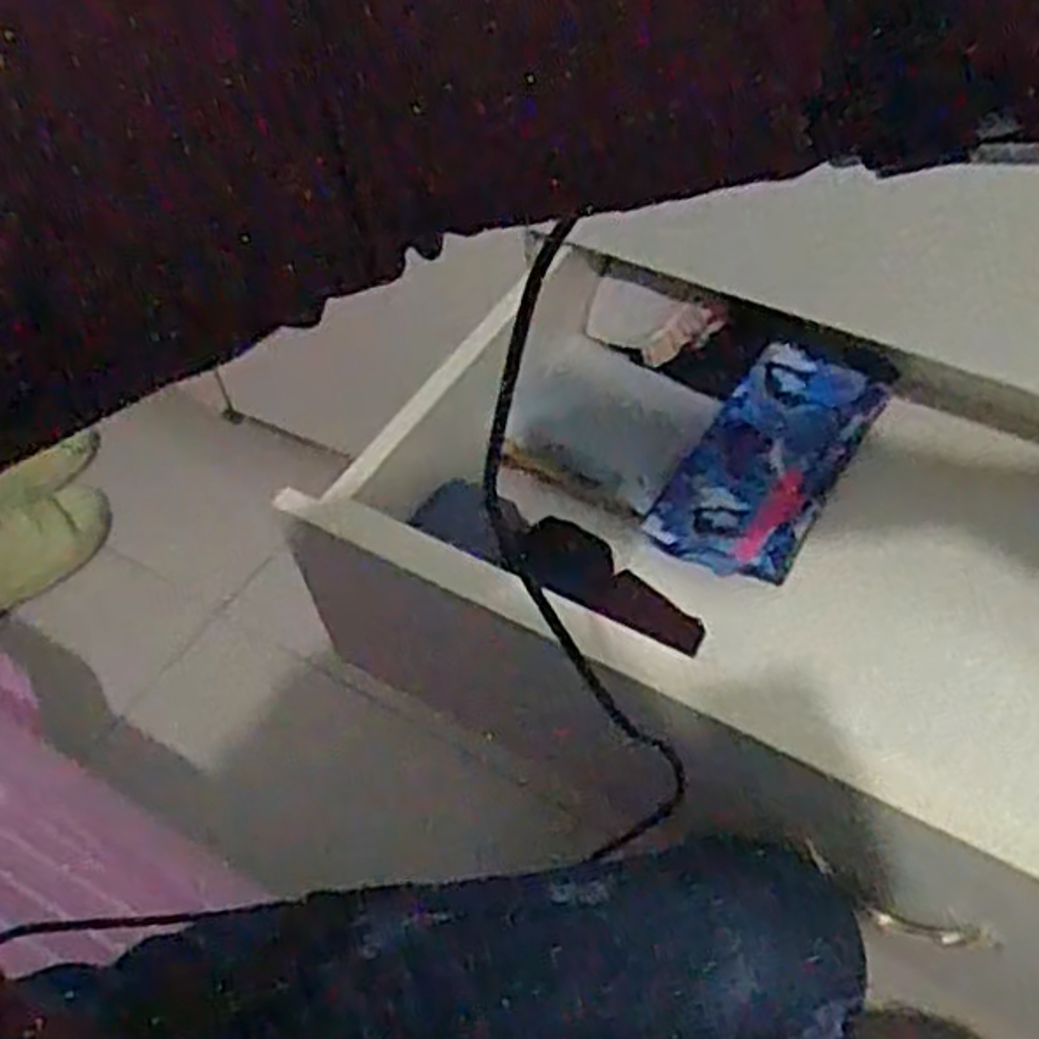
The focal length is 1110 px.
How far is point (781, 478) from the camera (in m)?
0.884
